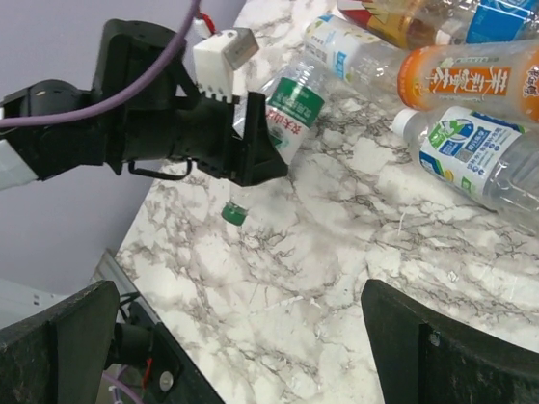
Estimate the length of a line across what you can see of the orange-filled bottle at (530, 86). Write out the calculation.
Actual size ≈ 6.3 cm
Endpoints: (527, 40), (534, 122)
Size in pixels = √((534 − 527)² + (122 − 40)²) = 82 px
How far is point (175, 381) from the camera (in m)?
0.612
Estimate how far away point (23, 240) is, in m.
0.791
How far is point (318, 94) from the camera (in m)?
0.508
